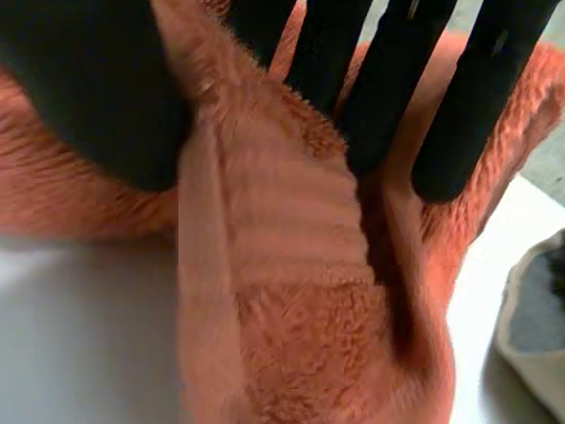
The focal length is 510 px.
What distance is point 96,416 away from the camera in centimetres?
9.2

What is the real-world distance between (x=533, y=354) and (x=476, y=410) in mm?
24

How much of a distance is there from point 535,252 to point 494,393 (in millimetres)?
110

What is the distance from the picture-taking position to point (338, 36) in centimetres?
13.7

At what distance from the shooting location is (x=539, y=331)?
0.20 metres

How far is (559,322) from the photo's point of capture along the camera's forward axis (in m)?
0.21

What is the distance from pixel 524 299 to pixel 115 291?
178 mm

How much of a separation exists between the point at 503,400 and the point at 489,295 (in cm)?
6.7

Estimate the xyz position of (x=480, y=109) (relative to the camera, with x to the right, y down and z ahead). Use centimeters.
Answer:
(4.7, -2.4, 12.0)

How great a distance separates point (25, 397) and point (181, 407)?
0.03m

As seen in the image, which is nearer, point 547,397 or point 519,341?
point 547,397

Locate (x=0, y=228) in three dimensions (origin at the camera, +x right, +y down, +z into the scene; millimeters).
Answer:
(-63, 4, 113)

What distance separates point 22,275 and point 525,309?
19.1 centimetres

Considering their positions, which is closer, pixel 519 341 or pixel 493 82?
pixel 493 82

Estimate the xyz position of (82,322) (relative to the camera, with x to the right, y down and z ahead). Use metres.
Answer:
(-0.041, 0.023, 0.105)

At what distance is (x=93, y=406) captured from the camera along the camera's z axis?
9.3 cm

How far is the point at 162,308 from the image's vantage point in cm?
11.9

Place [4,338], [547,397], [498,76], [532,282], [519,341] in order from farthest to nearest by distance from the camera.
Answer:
[532,282], [519,341], [547,397], [498,76], [4,338]

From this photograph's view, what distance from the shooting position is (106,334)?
0.348 feet

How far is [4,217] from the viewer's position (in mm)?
113

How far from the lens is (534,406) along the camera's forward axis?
0.17 meters

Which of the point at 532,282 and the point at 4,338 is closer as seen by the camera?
the point at 4,338

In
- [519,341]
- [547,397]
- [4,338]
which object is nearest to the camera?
[4,338]
